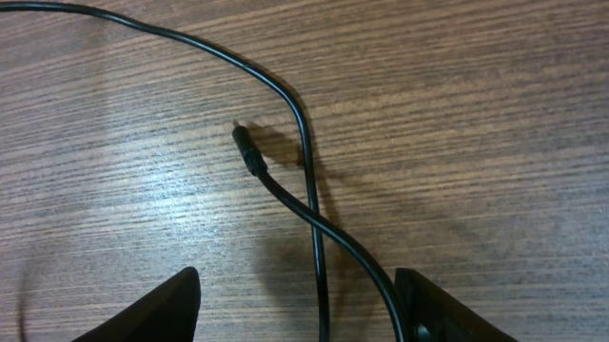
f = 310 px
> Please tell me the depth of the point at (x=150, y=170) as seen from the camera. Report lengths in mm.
~128 mm
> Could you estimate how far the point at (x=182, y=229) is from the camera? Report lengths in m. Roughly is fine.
~0.13 m
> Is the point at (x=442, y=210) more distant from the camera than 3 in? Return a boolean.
true
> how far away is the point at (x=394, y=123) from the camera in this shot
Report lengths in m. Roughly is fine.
~0.11 m
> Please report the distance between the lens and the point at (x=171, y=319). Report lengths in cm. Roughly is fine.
~7 cm
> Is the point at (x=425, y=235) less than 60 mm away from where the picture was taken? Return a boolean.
false
